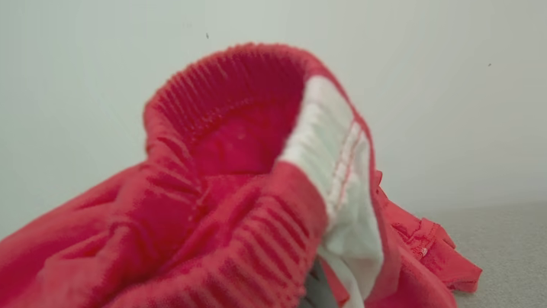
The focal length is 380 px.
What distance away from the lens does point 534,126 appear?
2.571 ft

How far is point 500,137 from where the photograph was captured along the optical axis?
2.565 feet

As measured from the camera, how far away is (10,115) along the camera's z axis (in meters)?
0.637

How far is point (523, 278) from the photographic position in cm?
35.4

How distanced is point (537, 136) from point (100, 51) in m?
0.869

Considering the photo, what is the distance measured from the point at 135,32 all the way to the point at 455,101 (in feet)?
1.961

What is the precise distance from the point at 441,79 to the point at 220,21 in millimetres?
423

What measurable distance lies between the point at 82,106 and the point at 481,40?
0.727 metres

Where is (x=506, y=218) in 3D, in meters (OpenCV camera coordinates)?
(0.305, 0.085, 0.479)

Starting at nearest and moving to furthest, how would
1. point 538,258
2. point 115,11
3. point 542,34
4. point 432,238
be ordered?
point 432,238, point 538,258, point 115,11, point 542,34

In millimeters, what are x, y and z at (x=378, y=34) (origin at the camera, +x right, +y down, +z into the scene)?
(184, -211, 690)

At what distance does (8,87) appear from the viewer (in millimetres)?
626

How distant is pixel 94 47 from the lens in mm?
630

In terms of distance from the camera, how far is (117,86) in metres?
0.652

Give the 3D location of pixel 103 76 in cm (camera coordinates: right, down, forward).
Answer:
(-28.5, -12.8, 64.4)

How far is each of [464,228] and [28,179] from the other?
71.4 centimetres

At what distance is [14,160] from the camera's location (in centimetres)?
65.7

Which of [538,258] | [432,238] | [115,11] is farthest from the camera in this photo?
[115,11]

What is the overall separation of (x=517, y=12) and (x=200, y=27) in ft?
1.903

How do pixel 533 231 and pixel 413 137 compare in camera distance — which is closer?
pixel 533 231

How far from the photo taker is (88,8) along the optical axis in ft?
2.014

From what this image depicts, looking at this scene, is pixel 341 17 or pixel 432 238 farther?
pixel 341 17

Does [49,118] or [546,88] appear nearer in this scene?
[49,118]
